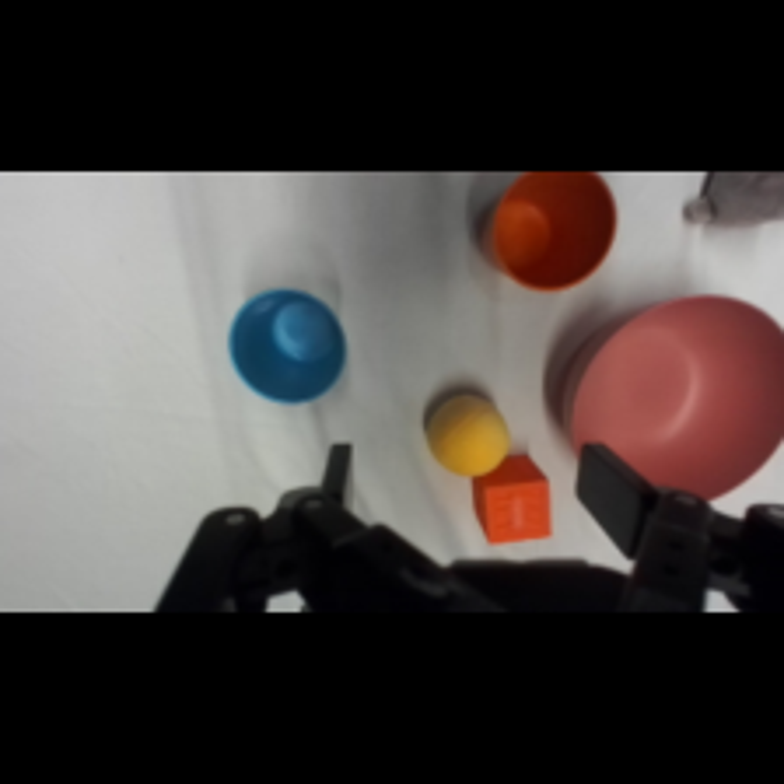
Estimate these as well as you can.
[INFO] viewer distance to the pink bowl @ (x=691, y=393) (centimetres): 38.3
[INFO] estimated width of the blue cup @ (x=288, y=348) (centimetres): 9.0
[INFO] the blue cup @ (x=288, y=348) depth estimate (centimetres): 36.3
